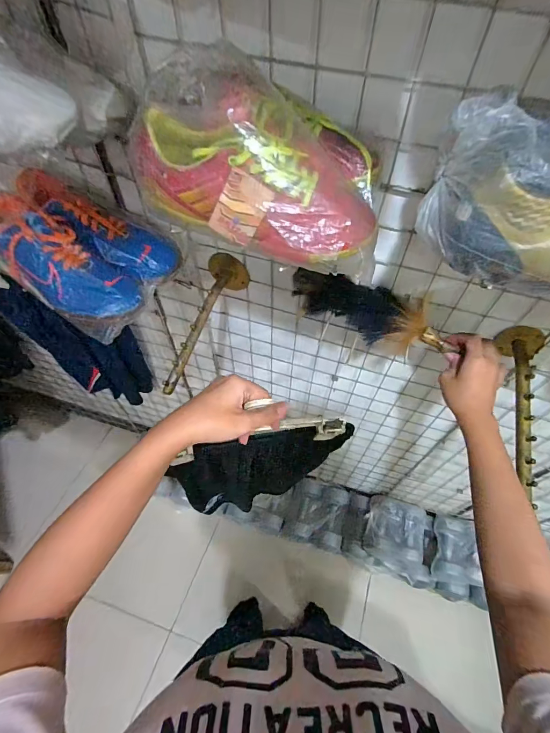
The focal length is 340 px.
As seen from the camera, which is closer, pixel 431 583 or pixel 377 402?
pixel 377 402

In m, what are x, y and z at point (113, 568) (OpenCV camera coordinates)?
(-0.549, 0.699, 1.168)

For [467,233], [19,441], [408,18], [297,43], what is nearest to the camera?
[467,233]

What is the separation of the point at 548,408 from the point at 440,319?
12.06 inches

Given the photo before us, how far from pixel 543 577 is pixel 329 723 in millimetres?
247

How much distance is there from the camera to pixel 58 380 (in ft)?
4.42

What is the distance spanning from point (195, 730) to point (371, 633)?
117.1cm

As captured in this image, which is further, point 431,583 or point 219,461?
point 431,583

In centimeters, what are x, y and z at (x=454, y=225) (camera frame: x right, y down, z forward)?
(14.6, -11.2, 27.9)

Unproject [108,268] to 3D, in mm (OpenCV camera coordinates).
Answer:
(-222, -128, 490)

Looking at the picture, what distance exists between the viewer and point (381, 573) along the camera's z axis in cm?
114.3

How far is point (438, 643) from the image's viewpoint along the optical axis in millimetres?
1005

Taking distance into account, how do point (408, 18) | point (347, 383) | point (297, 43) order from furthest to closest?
point (347, 383)
point (297, 43)
point (408, 18)

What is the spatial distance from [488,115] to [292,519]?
4.048ft

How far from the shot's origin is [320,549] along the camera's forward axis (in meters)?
1.20

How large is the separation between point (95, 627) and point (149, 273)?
1.20 meters

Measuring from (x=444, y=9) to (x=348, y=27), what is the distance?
8.4 cm

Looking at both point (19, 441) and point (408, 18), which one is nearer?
point (408, 18)

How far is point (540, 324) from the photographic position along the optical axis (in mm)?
500

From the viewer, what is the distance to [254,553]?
1.20 m

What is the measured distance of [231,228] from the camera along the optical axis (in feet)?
1.11

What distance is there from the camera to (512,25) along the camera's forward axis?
301 mm

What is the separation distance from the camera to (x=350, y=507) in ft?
4.00
